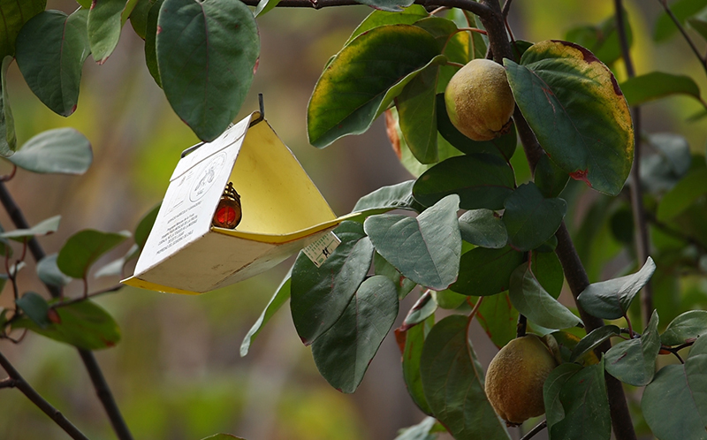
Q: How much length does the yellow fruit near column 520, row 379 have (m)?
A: 0.059
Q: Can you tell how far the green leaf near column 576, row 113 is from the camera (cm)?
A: 60.4
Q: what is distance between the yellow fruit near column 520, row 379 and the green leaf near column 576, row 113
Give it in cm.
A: 17.1
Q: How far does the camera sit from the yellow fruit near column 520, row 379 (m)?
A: 0.625
